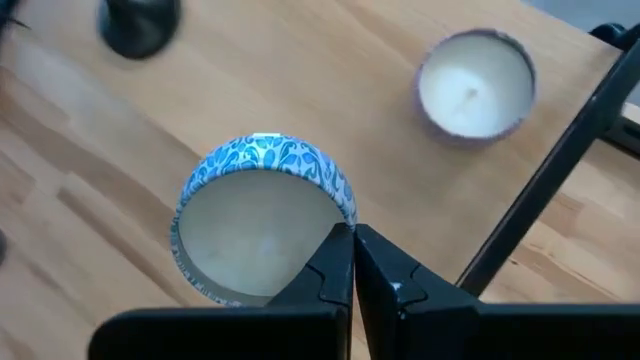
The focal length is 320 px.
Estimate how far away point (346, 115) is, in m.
0.211
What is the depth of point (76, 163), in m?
0.432
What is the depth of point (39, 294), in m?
0.432
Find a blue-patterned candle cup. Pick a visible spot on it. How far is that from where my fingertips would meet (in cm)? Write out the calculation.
Where the fingertips would meet: pixel (357, 235), depth ~ 10.9 cm
Blue-patterned candle cup: pixel (267, 198), depth ~ 11.3 cm
Forward = object depth - fingertip depth = 11.3 - 10.9 = 0.4 cm
Right of the fingertips ~ -3.1 cm
Down from the fingertips ~ -1.2 cm
Distance = sqrt(forward**2 + right**2 + down**2) = sqrt(0.4**2 + (-3.1)**2 + (-1.2)**2) = 3.3 cm
